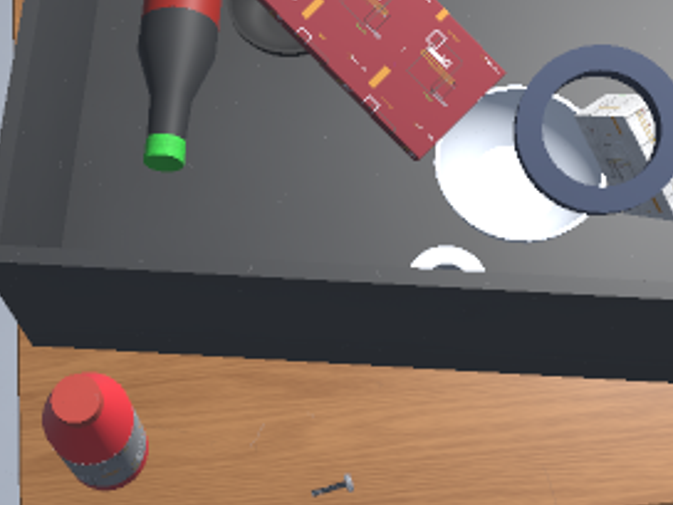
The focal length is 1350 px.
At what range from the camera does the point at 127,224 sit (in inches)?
39.36

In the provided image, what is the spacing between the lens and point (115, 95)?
40.91 inches

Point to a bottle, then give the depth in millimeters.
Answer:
(95, 431), 831 millimeters

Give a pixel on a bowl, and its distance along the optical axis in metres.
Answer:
(496, 174), 1.013 metres

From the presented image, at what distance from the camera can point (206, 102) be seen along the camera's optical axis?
1038mm

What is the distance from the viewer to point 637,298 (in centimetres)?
80.7

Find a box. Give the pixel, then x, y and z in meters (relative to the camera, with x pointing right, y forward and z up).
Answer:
[372,25], at (0.025, 0.943, 0.160)

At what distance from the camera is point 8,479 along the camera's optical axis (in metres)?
1.859

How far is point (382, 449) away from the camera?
3.096ft

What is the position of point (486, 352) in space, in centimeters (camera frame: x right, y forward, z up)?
(10.1, 92.2, -6.8)

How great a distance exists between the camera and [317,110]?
103.6 cm

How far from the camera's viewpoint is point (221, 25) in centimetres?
106.3
